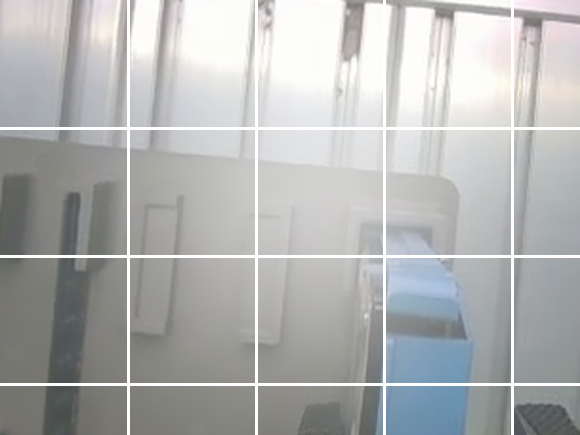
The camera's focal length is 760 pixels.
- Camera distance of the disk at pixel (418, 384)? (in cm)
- 17.7 cm
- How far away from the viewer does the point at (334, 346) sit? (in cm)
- 33.1 cm
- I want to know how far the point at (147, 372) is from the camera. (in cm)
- 34.0 cm
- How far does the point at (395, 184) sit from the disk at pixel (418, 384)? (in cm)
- 15.8 cm
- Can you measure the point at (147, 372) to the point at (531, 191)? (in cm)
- 18.4 cm
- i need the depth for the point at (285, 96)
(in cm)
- 33.4 cm
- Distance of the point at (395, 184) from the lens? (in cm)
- 32.5 cm
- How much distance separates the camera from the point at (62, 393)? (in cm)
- 32.9 cm
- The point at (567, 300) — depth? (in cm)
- 33.1 cm
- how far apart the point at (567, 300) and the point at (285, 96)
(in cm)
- 15.5 cm
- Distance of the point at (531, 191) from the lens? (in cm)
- 32.8 cm
